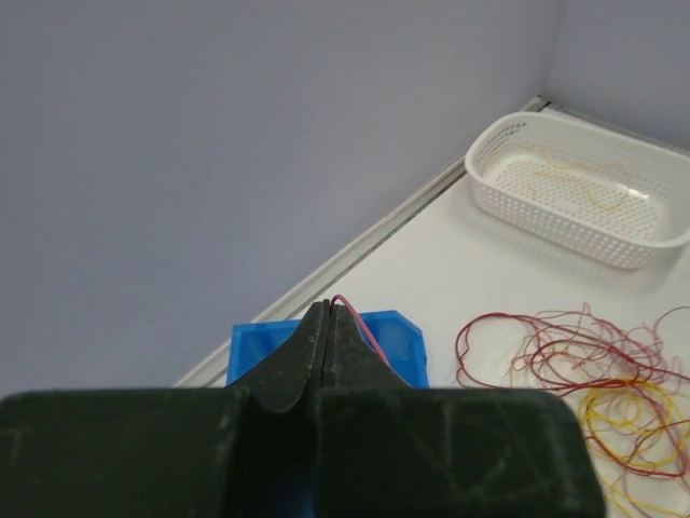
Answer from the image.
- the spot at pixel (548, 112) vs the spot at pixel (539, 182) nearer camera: The spot at pixel (539, 182).
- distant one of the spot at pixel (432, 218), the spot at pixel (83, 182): The spot at pixel (432, 218).
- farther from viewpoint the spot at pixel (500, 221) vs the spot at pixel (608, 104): The spot at pixel (608, 104).
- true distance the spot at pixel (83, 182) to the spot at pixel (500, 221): 63 centimetres.
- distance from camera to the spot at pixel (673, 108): 83 centimetres.
